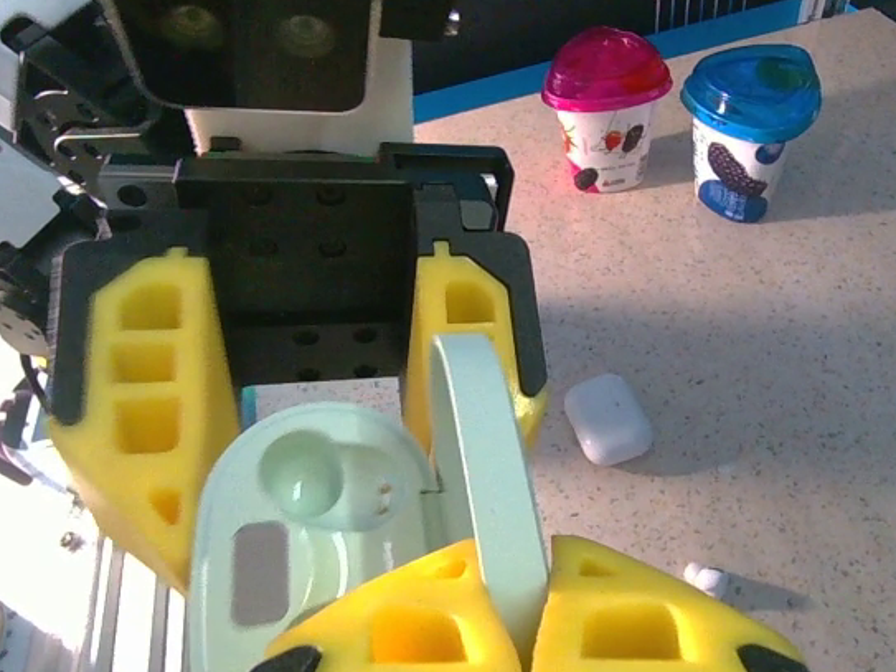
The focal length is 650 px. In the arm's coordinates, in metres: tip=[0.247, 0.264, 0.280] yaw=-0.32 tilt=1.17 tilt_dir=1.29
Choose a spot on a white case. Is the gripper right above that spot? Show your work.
White case: pixel (611, 420)
Where the gripper would land: (526, 575)
Offset right in the picture ≈ 0.033 m
Offset up in the picture ≈ 0.185 m
Picture right, in the arm's axes = (cos(yaw), sin(yaw)) = (cos(-0.32), sin(-0.32)) = (0.949, -0.315)
Picture up, in the arm's axes = (-sin(yaw), cos(yaw)) = (0.315, 0.949)
Move = offset right × picture right + offset up × picture up = 0.033 × (0.949, -0.315) + 0.185 × (0.315, 0.949) = (0.090, 0.165) m
Goal = tip + move = (0.247, 0.264) + (0.090, 0.165) = (0.337, 0.429) m
Length of the move = √(0.090² + 0.165²) = 0.188 m
Lined up (within 0.02 m)? 0.188 ≥ 0.02, so no
